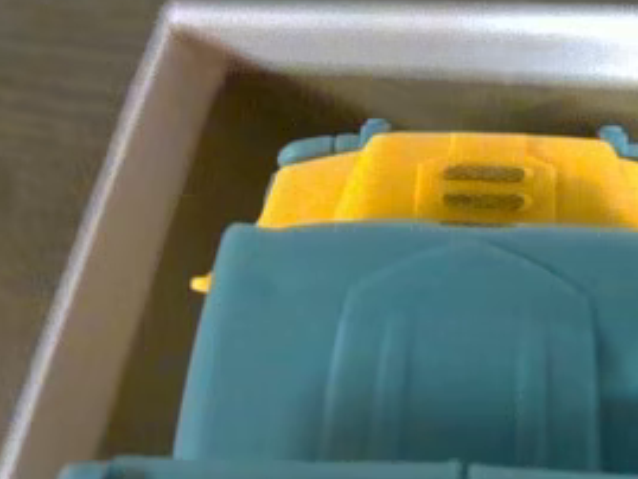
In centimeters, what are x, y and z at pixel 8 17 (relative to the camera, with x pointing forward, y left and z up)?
(31.4, 11.4, 8.3)

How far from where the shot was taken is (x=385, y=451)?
0.068 m

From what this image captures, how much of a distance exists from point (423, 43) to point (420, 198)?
1.26 inches

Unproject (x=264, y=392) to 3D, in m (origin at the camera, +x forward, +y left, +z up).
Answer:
(0.073, 0.005, -0.014)

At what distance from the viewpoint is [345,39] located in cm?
11.2

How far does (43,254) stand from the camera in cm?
26.3

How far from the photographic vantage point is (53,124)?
28.2cm

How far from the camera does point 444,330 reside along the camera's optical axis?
0.232 feet

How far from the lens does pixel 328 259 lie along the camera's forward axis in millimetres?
76

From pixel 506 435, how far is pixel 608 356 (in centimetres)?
1.2

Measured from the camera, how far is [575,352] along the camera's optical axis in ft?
0.221

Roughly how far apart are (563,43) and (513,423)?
0.054 meters

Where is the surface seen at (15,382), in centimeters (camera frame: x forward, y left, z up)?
(24.8, 9.0, -4.4)

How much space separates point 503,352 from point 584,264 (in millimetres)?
12

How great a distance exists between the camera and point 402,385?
0.070 m

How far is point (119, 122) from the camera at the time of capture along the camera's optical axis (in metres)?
0.270
